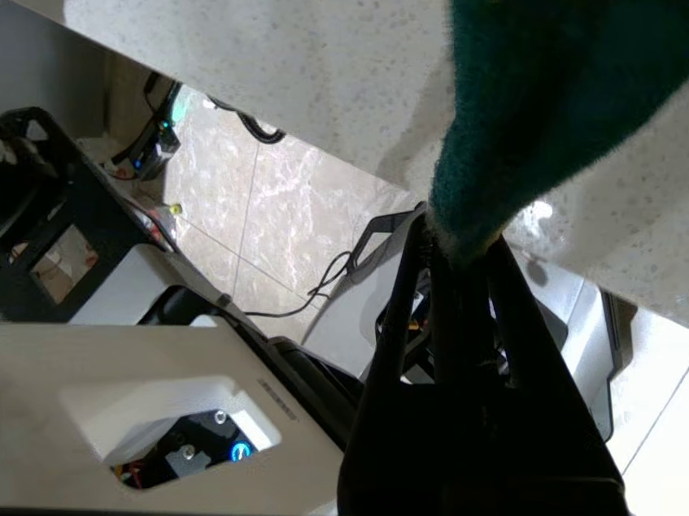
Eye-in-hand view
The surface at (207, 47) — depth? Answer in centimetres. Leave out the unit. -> 34.6
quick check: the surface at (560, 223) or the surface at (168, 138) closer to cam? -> surface at (560, 223)
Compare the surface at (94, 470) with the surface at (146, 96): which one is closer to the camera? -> surface at (94, 470)
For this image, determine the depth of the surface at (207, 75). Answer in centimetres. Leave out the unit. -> 35.1
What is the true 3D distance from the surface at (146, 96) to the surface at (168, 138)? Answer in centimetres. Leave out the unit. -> 13.8
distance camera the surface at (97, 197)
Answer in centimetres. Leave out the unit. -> 49.0
